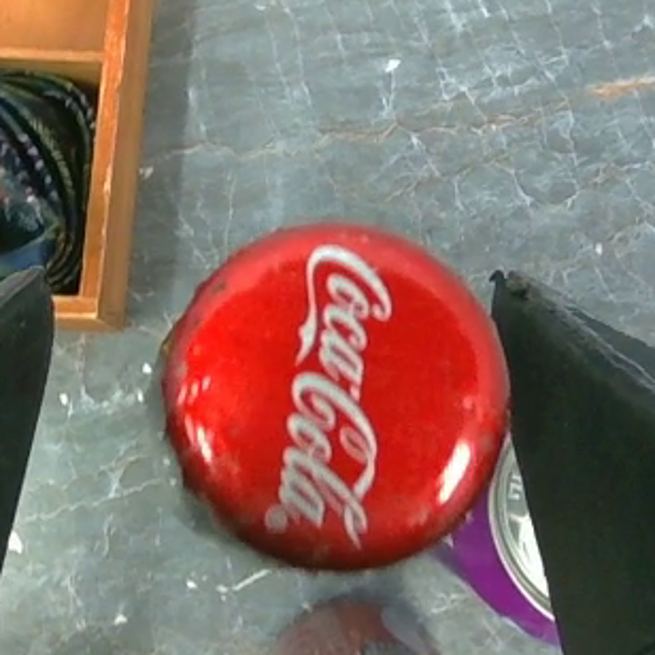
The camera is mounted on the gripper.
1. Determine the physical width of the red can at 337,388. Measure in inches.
Somewhere near 1.1 inches.
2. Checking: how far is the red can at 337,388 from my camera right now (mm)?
It's roughly 62 millimeters from the lens.
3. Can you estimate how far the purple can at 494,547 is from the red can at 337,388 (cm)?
Around 14.1 centimeters.
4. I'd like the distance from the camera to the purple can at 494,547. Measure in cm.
Depth: 18.2 centimeters.
